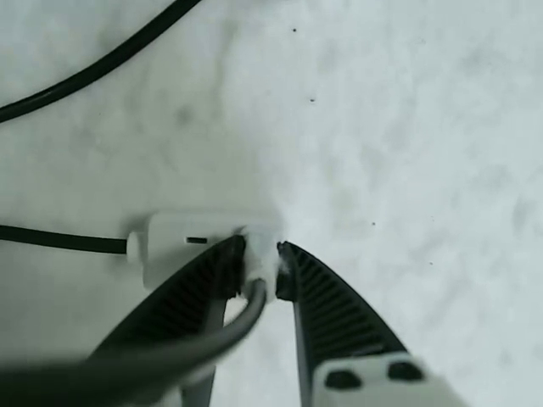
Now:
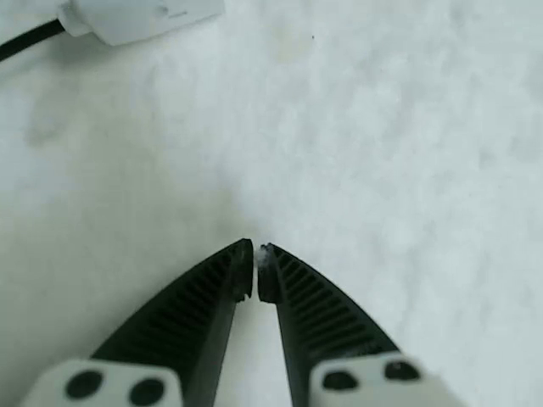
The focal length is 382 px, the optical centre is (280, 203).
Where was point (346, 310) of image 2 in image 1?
on the gripper
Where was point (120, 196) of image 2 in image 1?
hidden
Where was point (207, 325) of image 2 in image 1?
on the gripper
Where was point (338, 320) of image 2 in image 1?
on the gripper
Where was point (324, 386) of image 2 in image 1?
on the gripper
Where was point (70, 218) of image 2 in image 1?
hidden
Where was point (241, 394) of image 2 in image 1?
out of view
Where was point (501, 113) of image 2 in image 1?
out of view
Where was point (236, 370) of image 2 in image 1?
out of view
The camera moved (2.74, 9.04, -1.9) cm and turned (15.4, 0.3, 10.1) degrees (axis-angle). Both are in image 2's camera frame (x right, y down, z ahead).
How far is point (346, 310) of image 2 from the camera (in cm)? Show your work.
Same point in image 1: it moves with the camera, so can't triangulate
Estimated depth ≈ 9.9 cm
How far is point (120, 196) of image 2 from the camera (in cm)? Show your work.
Same point in image 1: hidden, so can't triangulate
Estimated depth ≈ 14.2 cm
